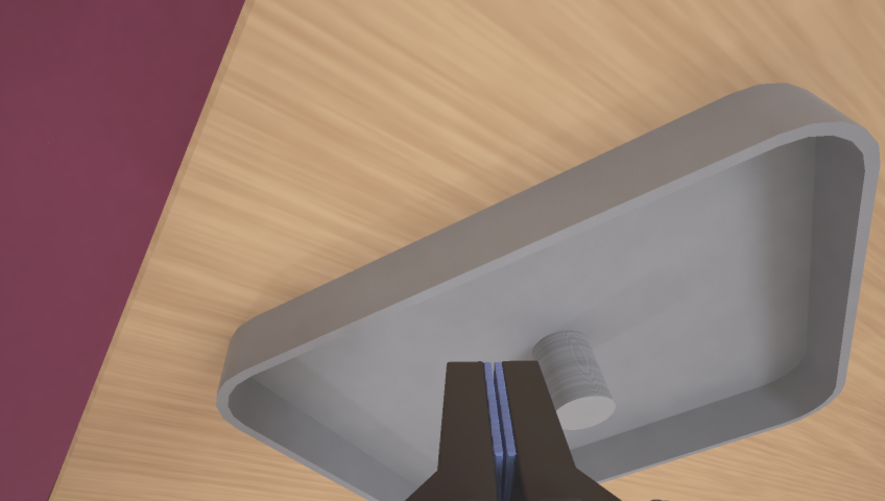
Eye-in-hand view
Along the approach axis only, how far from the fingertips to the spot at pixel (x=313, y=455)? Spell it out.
Seven centimetres.
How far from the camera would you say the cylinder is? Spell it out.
Twenty centimetres.
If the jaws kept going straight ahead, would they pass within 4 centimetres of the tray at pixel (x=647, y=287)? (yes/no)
No.
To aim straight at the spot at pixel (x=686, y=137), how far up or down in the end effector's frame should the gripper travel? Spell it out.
Up: four centimetres.
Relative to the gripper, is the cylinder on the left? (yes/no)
No.
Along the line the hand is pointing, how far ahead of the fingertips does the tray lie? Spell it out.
Nine centimetres.
